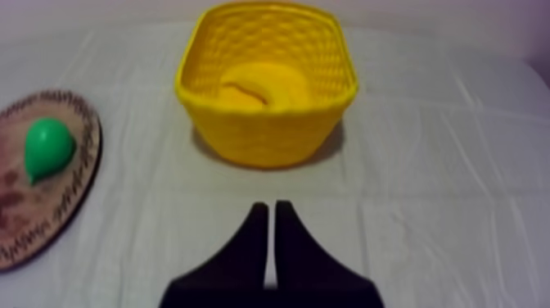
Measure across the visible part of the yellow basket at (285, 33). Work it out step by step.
True span ≈ 17.5 cm
Edges: (175, 85), (357, 85)
Span in the image = 357 − 175 = 182 px
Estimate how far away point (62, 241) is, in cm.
28.2
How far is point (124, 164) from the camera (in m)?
0.351
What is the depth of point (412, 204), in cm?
34.8
